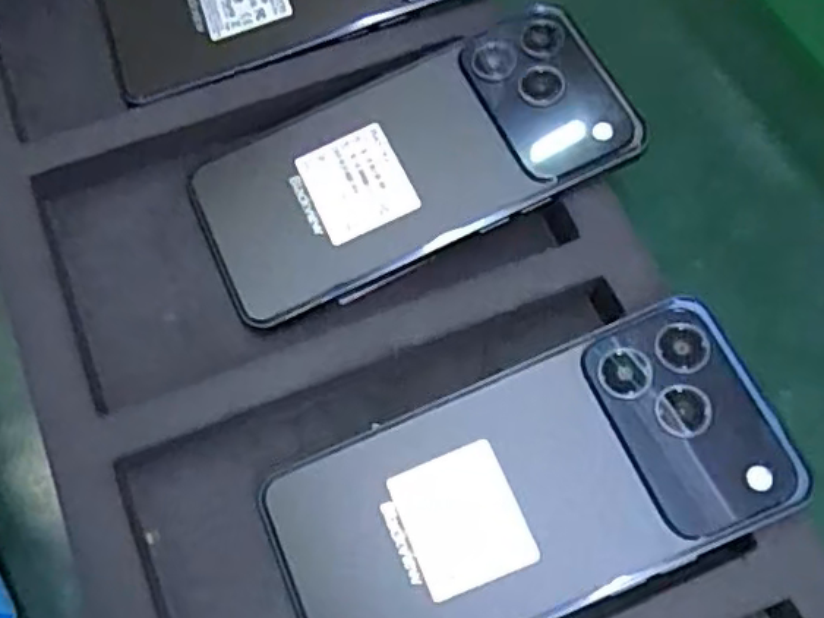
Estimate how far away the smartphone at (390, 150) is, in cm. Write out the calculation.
Edge pixels: (217, 261), (607, 70)
Physical span across the view ≈ 16.4 cm
Span in pixels = √((607 - 217)² + (261 - 70)²) = 434 px
Focal length ≈ 850 px
Depth = focal length × physical span / span in pixels = 850 × 16.4 / 434 = 32.1 cm
